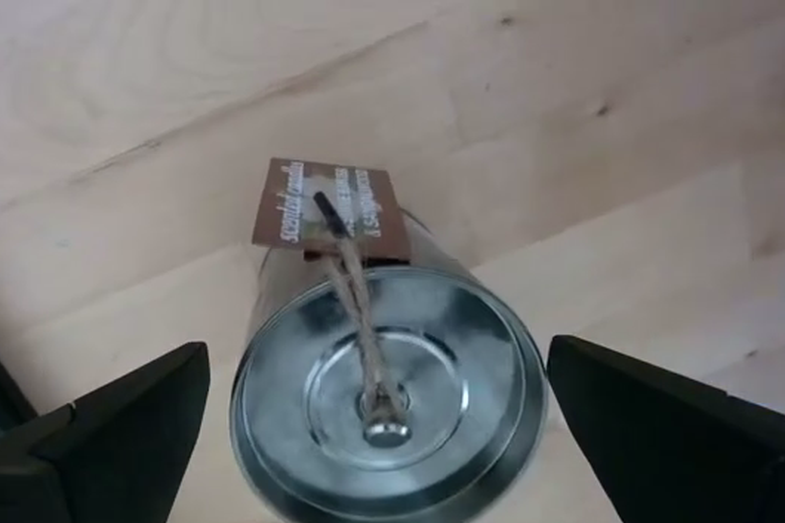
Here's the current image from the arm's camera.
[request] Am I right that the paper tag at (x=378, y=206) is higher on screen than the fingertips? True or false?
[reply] True
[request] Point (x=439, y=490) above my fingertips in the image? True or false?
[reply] False
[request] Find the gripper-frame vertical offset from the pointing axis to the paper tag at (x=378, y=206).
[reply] 1.2 inches up
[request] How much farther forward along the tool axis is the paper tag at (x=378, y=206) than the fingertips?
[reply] 0.5 inches
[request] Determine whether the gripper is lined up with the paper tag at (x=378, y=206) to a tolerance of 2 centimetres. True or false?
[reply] False
